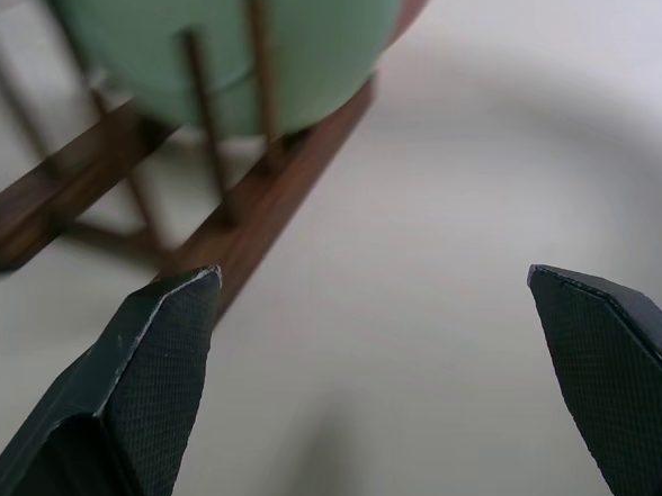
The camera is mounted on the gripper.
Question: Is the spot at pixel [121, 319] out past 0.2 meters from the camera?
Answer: no

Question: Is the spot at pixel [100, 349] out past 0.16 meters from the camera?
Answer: no

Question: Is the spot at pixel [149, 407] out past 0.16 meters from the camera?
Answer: no

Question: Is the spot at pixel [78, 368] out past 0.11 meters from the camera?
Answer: no

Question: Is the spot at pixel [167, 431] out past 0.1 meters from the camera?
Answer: no

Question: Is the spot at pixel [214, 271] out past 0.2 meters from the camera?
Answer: no

